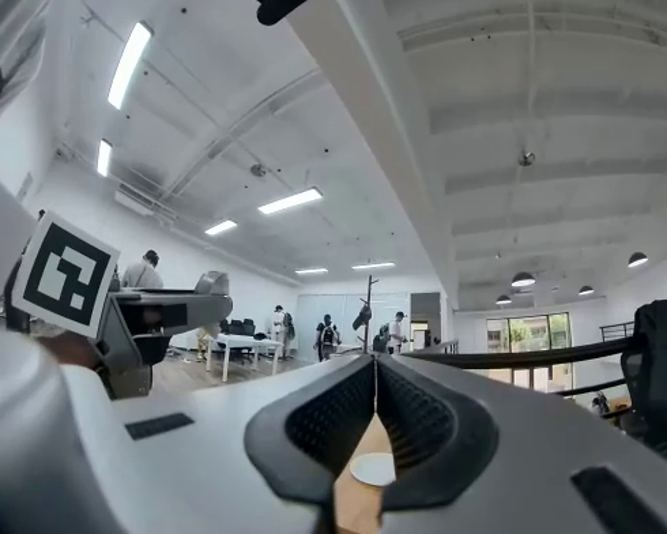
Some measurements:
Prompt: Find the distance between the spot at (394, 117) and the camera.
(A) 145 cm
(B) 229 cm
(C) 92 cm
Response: C

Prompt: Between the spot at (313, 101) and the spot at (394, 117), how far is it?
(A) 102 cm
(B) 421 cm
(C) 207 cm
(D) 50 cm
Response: C

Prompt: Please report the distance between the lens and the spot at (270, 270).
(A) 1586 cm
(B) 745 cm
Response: B

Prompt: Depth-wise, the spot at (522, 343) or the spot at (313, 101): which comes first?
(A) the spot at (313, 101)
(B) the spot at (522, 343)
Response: A

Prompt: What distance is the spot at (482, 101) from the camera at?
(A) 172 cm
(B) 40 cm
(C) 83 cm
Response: A

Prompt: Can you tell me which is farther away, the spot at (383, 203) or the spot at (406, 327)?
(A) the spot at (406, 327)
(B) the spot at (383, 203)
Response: A

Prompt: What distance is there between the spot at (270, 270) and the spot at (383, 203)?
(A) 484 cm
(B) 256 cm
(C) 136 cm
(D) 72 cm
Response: A

